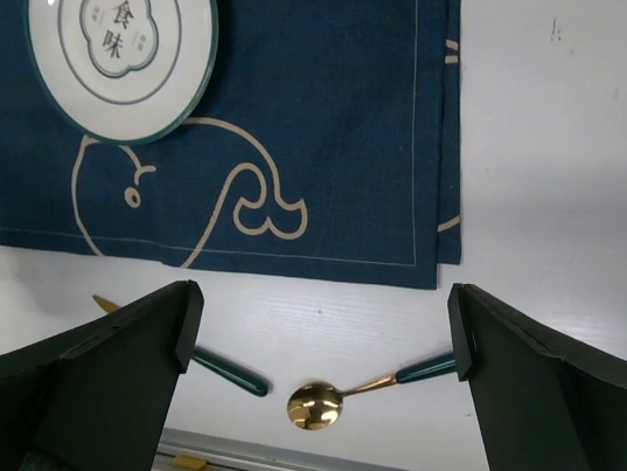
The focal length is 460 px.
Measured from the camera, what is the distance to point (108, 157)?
0.408m

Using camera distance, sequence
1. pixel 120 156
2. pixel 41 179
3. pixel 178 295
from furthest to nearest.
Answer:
pixel 41 179 > pixel 120 156 > pixel 178 295

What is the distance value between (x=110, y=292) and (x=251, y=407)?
17.3 centimetres

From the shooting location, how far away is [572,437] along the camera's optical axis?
0.072 m

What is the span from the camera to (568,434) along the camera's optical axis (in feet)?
0.243

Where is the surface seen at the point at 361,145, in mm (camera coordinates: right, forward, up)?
(35, 331, 65)

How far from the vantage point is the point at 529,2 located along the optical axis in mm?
276

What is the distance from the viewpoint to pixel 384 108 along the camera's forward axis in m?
0.319

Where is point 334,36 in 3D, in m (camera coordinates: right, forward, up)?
(0.015, 0.319, 0.139)

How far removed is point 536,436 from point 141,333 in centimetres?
9.2

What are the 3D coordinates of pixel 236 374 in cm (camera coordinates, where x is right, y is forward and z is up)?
(-6.8, 40.9, -12.3)

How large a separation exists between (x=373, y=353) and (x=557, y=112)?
221mm

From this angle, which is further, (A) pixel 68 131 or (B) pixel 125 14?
(A) pixel 68 131

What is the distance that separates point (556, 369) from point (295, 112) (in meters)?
0.292

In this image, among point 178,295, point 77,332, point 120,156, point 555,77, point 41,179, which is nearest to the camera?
point 77,332

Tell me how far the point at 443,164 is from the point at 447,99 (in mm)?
43

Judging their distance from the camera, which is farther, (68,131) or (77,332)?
(68,131)

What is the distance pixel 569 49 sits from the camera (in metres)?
0.274

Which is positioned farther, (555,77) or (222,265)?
(222,265)

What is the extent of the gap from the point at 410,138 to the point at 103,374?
0.264 metres

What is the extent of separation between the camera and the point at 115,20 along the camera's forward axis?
375 mm

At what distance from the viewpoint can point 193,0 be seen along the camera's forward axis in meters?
0.344

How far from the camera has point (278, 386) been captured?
0.405 metres
